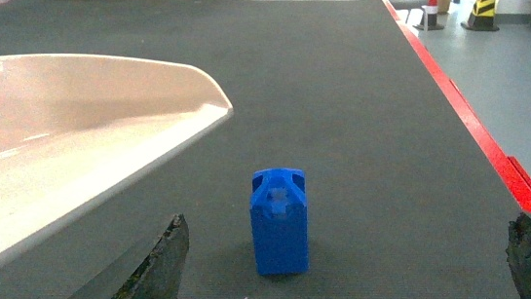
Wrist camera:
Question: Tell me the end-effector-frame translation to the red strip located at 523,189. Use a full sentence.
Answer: Using the gripper's own axes, the move from the fingertips to the red strip located at 523,189 is 23.5 cm to the right, 20.8 cm down and 28.8 cm forward.

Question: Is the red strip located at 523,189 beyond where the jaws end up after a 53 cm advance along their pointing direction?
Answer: No.

